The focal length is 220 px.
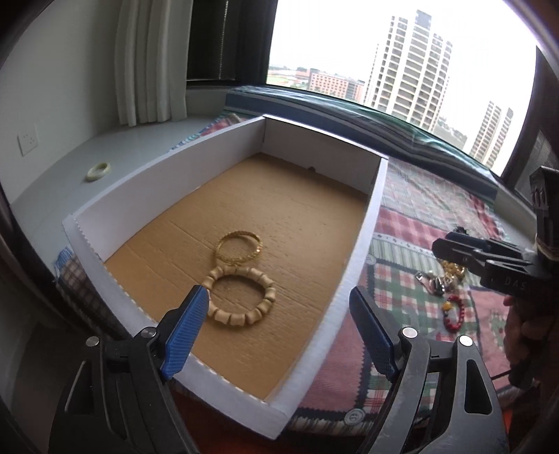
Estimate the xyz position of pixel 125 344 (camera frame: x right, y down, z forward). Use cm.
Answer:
(-6.2, 4.6, 6.3)

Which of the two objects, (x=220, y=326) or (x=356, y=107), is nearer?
(x=220, y=326)

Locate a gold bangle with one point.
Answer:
(238, 250)

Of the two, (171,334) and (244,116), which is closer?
(171,334)

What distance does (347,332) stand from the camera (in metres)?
0.231

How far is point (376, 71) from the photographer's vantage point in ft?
1.979

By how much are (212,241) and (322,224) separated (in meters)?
0.183

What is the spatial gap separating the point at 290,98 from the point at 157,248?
2.088 ft

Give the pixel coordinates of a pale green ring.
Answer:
(98,171)

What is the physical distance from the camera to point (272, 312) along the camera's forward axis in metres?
0.239

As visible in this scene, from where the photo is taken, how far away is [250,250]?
29.8 centimetres

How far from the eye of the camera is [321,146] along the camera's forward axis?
1.451ft

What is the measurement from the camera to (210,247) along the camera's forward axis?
29.4 cm

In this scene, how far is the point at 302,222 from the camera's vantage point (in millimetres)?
355

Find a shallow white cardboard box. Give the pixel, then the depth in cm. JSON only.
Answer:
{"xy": [367, 223], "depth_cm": 22.5}

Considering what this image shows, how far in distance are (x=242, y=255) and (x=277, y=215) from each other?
10.1 cm

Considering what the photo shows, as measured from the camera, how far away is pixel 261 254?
0.978ft

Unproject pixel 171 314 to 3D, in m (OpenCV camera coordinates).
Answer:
(-0.048, 0.037, 0.083)

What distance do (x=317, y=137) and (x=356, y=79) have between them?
49.9cm

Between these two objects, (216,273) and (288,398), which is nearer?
(288,398)

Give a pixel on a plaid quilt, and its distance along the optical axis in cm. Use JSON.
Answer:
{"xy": [426, 209], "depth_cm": 46.3}
